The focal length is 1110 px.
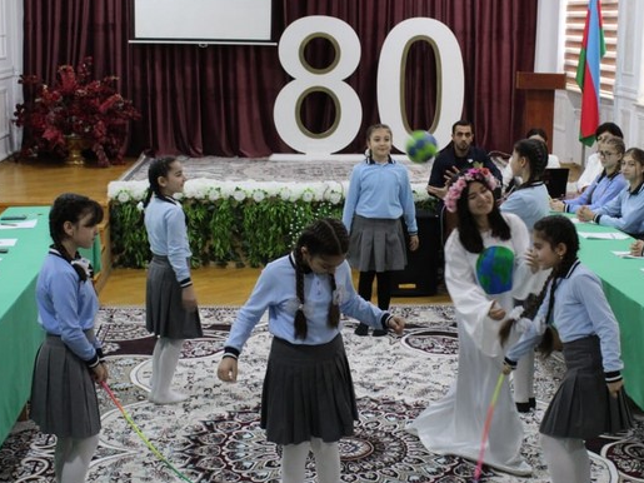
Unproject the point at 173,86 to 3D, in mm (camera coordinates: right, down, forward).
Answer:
(-1712, -1780, 12829)

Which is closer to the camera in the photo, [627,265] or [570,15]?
[627,265]

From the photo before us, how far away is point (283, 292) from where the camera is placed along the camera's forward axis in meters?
4.34

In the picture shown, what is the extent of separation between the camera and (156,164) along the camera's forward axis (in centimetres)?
599

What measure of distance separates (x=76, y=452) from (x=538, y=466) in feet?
7.36

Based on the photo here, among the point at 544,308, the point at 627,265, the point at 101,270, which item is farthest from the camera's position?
the point at 101,270

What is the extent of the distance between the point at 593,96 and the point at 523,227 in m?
5.16

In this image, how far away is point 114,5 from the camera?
12.5 metres

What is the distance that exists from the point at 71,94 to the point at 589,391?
8591 millimetres

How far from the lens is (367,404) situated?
6.32 m

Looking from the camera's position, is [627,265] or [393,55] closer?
[627,265]

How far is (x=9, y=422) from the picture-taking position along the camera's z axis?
17.8ft

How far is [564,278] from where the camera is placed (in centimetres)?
442

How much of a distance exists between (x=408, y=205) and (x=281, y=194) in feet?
6.37

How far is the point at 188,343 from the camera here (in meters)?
7.56

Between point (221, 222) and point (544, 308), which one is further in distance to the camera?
point (221, 222)

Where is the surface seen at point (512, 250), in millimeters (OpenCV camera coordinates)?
(898, 44, 5201)

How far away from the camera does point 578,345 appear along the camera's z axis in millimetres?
4393

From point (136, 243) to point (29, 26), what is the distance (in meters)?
4.14

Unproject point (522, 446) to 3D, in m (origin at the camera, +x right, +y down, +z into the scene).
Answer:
(1.02, 1.04, 5.61)

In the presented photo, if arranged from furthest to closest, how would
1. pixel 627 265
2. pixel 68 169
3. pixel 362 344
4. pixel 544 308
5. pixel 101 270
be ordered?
1. pixel 68 169
2. pixel 101 270
3. pixel 362 344
4. pixel 627 265
5. pixel 544 308

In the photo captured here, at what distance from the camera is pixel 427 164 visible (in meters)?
11.7

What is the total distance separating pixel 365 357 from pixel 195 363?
1.10 m
